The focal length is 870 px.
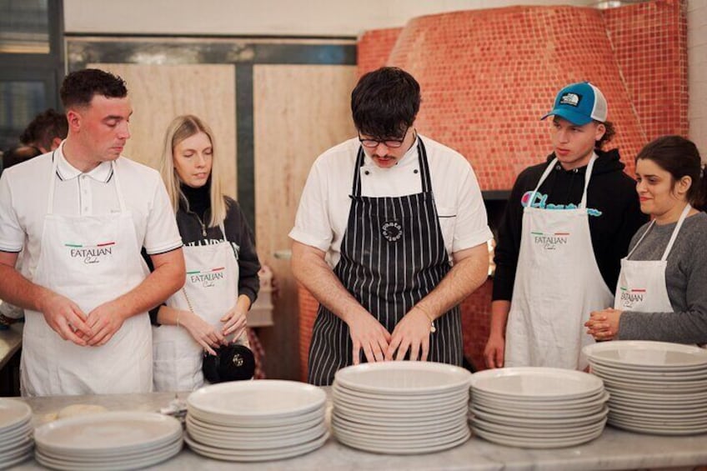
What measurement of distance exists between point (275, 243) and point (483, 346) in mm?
2086

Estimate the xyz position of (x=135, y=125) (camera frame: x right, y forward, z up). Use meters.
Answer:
(-1.59, 6.31, 0.80)

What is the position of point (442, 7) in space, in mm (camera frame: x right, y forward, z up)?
(626, 6105, 1604)

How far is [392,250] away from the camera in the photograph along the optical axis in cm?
280

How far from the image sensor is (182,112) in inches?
252

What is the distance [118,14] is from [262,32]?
103 cm

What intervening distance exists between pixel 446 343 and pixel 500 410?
0.96 meters

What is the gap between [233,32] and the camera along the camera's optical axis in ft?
20.8

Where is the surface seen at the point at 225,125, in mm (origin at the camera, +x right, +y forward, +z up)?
(-950, 6430, 817)

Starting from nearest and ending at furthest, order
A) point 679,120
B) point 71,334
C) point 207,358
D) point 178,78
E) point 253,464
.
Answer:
point 253,464
point 71,334
point 207,358
point 679,120
point 178,78

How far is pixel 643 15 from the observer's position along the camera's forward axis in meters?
5.01

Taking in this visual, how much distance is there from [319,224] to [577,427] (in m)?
1.16

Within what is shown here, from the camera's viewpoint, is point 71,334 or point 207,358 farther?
point 207,358

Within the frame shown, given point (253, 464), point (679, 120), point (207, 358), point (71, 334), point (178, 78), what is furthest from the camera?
point (178, 78)

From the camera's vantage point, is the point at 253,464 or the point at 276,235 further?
the point at 276,235

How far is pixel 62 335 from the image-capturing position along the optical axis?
257 cm

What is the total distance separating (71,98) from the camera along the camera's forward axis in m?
2.84

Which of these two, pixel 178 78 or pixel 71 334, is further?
pixel 178 78

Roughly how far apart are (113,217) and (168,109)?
12.2 ft

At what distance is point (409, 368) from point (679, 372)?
0.64 metres

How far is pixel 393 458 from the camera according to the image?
1.88m

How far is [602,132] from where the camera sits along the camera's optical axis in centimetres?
346

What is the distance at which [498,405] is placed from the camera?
6.45ft
